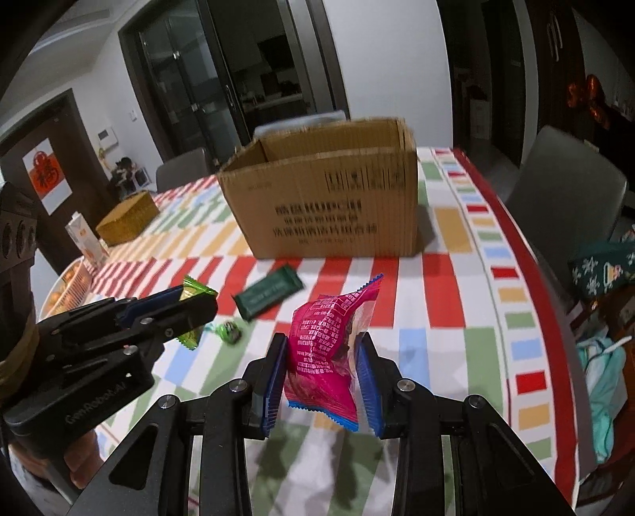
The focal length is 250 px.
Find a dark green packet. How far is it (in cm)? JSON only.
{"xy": [283, 282], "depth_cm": 31.1}
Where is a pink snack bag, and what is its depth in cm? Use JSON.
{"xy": [325, 326], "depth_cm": 10.8}
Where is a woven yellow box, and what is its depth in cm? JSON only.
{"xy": [133, 214], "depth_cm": 57.7}
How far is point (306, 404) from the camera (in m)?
0.113
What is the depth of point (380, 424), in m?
0.066
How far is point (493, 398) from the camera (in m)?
0.161
